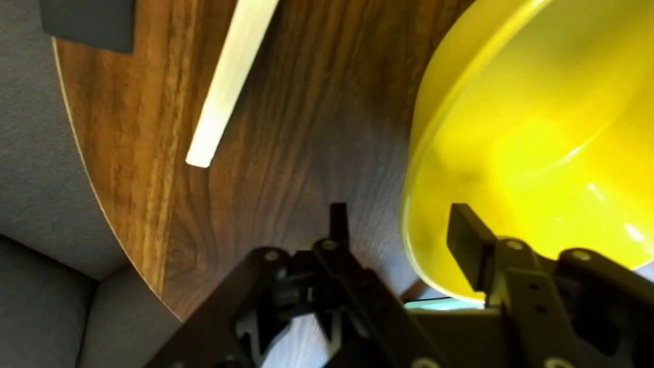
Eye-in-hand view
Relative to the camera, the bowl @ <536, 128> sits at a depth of 7.9 inches.
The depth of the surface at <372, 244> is 9.8 inches.
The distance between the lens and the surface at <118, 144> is 6.4 inches.
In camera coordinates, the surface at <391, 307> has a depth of 3.5 inches.
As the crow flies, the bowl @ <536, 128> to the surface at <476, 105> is 1.7 inches.
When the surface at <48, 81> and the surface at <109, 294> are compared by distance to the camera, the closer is the surface at <48, 81>.
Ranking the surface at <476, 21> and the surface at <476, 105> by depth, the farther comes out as the surface at <476, 105>.
